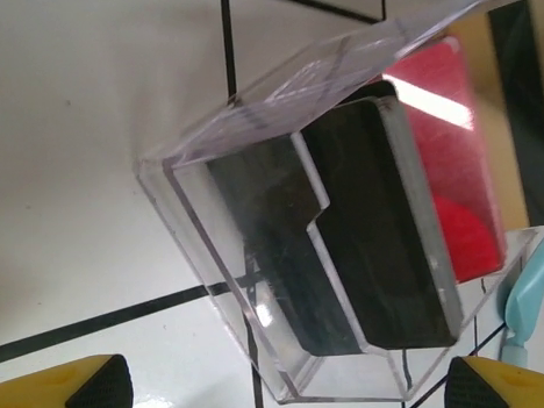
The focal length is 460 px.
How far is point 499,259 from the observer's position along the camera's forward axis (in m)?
0.16

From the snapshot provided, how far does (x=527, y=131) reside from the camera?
0.16 m

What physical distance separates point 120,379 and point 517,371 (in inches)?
2.93

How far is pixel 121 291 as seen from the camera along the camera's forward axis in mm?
127

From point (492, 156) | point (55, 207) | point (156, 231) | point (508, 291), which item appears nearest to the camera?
point (55, 207)

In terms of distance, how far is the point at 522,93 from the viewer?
0.15m

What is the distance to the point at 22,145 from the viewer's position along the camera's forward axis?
0.358ft

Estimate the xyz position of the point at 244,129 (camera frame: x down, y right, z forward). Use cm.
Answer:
(-2.1, -0.8, 13.0)

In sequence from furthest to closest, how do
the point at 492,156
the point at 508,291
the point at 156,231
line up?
the point at 508,291 > the point at 492,156 > the point at 156,231

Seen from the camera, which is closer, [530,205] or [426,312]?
[426,312]

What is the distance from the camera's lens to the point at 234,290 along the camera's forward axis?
0.499 ft

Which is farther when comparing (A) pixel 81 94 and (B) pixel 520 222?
(B) pixel 520 222

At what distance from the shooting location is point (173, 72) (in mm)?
138

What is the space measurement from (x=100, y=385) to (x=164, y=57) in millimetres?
93

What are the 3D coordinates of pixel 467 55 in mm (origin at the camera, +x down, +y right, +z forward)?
(-49, 65, 151)

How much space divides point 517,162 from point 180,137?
0.12 metres

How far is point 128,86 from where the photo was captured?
12.8cm

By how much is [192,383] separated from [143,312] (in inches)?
1.20

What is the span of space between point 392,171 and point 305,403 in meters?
0.11

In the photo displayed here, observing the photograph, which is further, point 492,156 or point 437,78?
point 492,156

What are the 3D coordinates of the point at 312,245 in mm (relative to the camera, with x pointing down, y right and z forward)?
(12, 11, 127)

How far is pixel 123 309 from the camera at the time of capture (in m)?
0.13

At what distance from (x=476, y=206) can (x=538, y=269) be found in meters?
0.25
